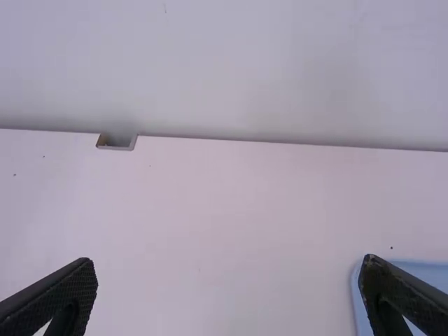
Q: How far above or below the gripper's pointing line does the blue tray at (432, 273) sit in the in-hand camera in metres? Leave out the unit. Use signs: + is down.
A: +0.186
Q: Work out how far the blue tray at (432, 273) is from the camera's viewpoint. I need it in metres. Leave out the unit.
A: 0.334
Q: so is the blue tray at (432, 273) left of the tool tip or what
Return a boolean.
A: False
